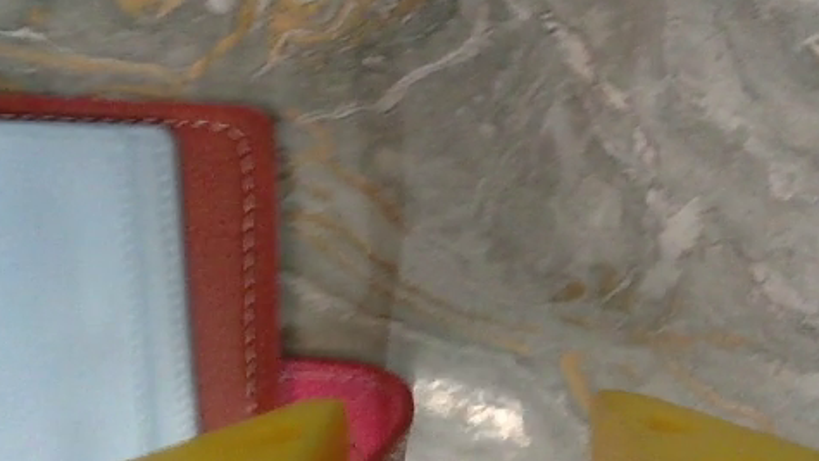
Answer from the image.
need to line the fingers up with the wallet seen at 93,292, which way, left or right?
Left
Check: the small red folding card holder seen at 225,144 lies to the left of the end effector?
Yes
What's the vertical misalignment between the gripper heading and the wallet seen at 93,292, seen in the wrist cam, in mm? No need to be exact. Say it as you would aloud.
Eleven millimetres up
